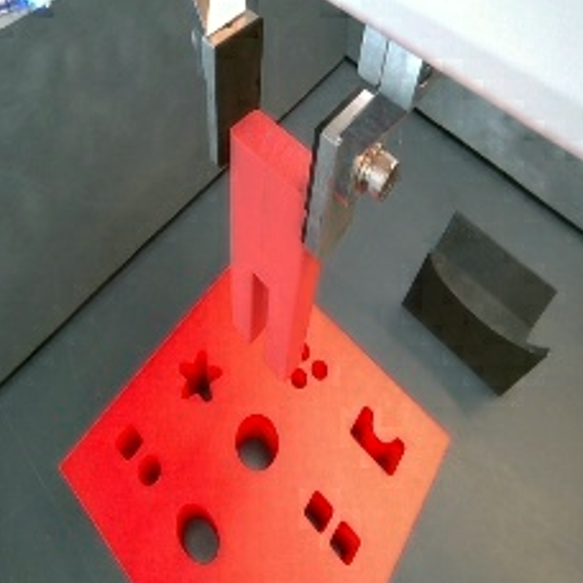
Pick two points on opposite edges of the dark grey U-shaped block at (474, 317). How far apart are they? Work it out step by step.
True size ~ 11.5 cm
Edges: (449, 349), (519, 261)
Size in pixels = sqrt((519 - 449)**2 + (349 - 261)**2) = 112 px
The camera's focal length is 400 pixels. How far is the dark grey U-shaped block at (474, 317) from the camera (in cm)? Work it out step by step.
Depth = focal length * true size / size in pixels = 400 * 11.5 / 112 = 41.1 cm
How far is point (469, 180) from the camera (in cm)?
53.5
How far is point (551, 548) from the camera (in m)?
0.35
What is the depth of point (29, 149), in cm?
38.7
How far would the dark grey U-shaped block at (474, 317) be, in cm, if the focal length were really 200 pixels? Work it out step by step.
Depth = focal length * true size / size in pixels = 200 * 11.5 / 112 = 20.5 cm
